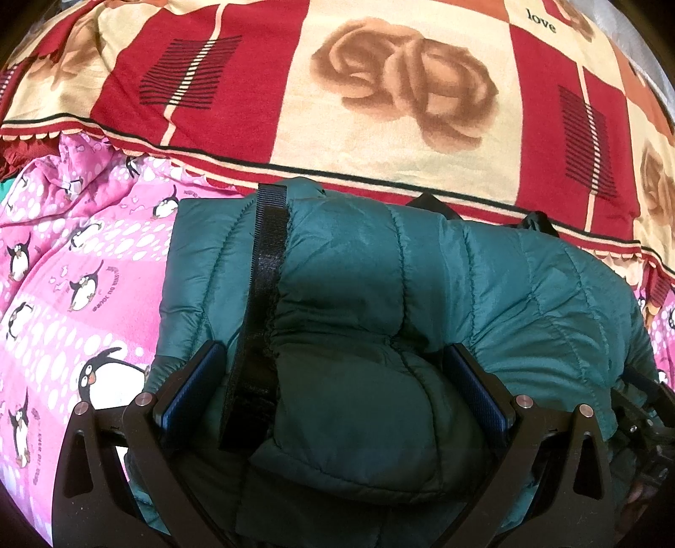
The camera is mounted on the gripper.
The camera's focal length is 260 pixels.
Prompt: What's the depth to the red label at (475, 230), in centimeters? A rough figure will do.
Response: No red label in view, so I can't say.

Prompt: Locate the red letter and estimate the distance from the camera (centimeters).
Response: No red letter in view, so I can't say.

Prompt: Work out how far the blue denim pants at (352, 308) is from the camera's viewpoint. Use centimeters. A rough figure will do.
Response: I don't see any blue denim pants in this image.

